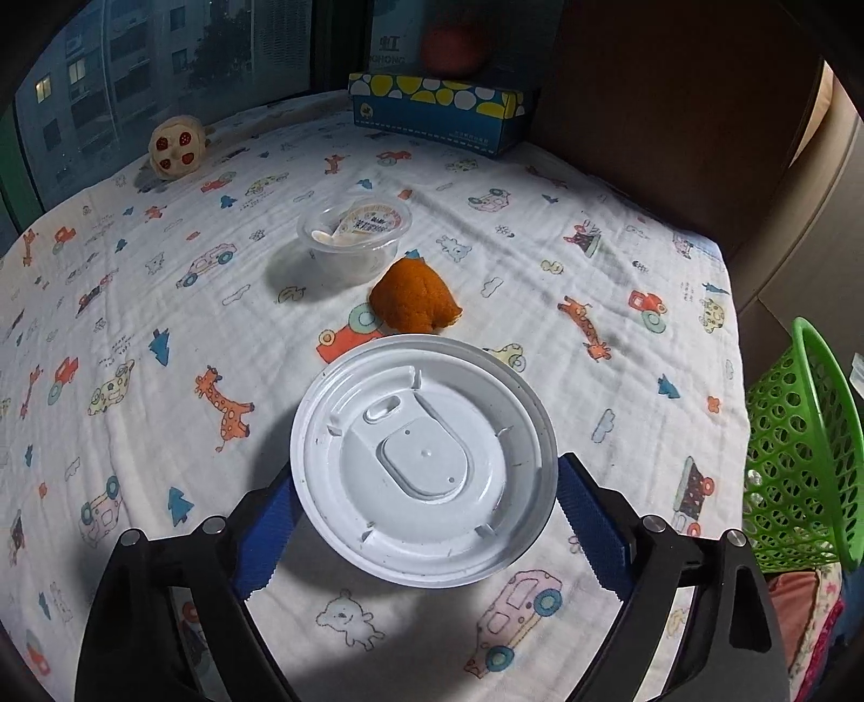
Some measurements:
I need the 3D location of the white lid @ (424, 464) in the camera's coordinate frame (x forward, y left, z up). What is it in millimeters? [114, 2, -34]
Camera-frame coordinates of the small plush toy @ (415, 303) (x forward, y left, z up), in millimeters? [167, 8, 33]
